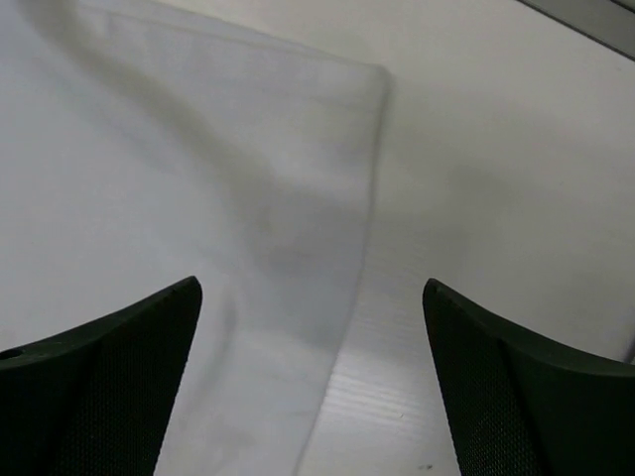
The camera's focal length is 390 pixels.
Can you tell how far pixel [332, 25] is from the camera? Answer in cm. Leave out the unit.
20.1
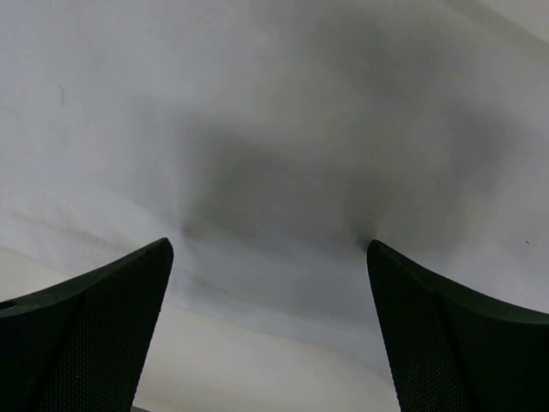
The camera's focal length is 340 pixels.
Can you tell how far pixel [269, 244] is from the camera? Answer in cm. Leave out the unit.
17.4
